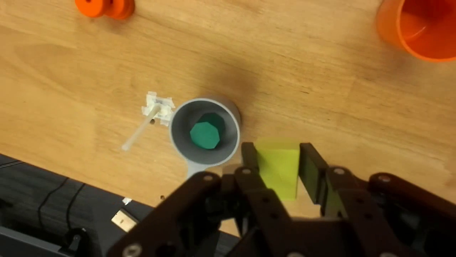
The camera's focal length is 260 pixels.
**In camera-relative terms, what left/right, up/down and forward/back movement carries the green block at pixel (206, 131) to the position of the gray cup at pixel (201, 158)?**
0.7 centimetres left, then 3.4 centimetres down, then 0.5 centimetres forward

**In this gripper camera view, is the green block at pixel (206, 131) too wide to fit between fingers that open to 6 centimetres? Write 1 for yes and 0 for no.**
0

